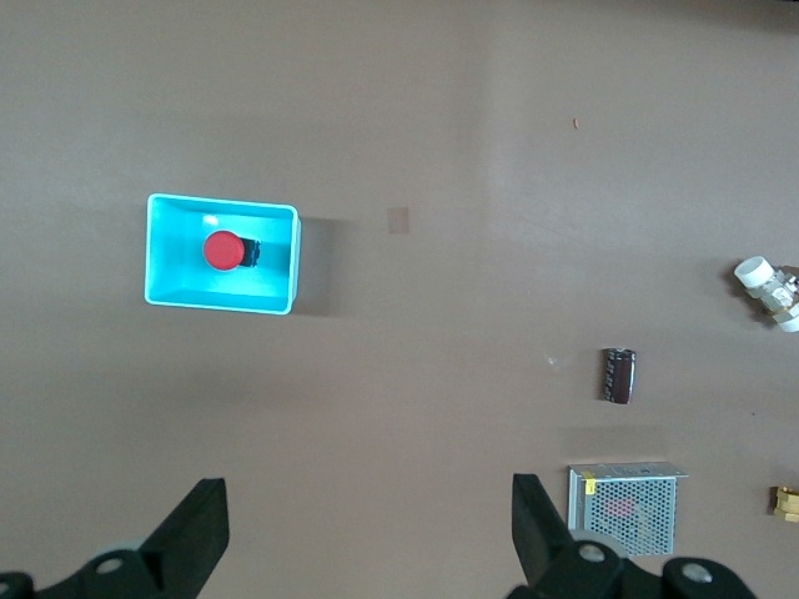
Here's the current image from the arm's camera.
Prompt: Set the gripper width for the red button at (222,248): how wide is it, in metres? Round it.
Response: Around 0.04m

